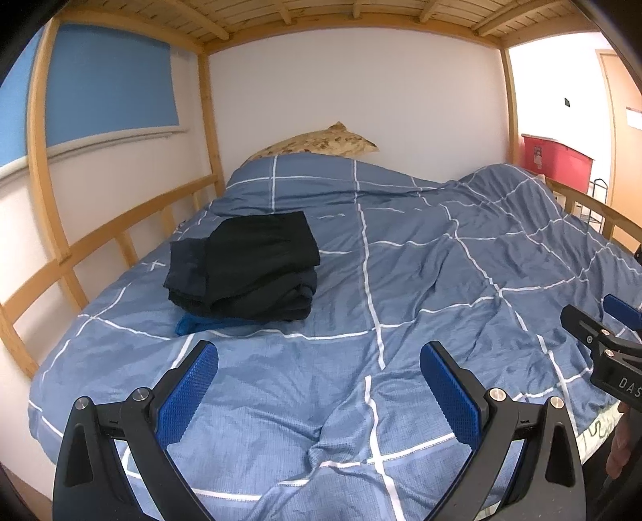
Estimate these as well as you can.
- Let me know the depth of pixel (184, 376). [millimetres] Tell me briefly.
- That's 76mm.
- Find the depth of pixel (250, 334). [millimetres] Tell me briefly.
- That's 413mm.
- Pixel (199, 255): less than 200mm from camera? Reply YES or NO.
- NO
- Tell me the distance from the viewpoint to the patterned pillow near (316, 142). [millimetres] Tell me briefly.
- Estimated at 975mm.
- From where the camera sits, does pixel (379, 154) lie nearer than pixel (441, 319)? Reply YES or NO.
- NO
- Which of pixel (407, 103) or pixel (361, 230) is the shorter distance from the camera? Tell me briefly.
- Looks like pixel (361, 230).
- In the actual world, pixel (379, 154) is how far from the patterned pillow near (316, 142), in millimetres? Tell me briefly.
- That's roughly 455mm.
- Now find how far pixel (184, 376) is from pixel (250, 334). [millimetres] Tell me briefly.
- Straight line: 351mm.
